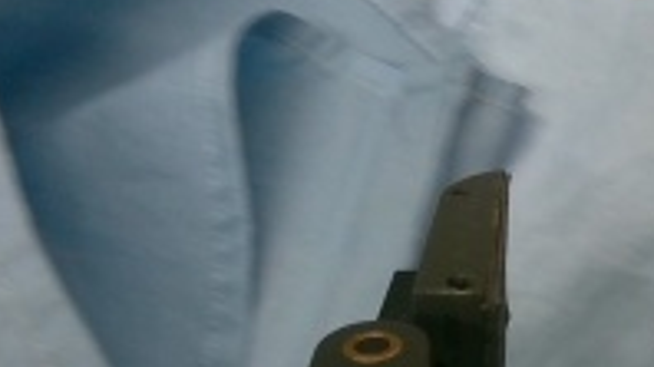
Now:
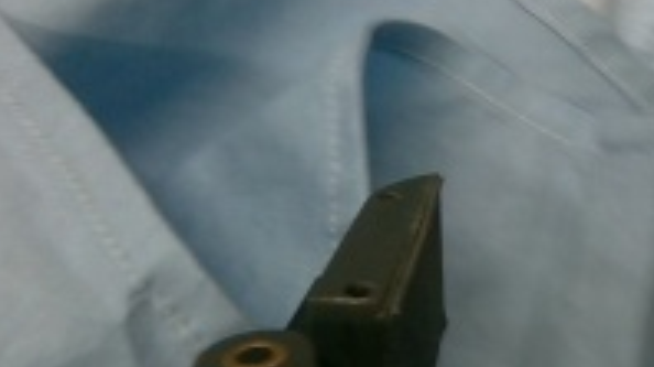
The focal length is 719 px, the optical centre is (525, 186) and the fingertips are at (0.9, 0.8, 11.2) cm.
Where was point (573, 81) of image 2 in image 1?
[392, 48]
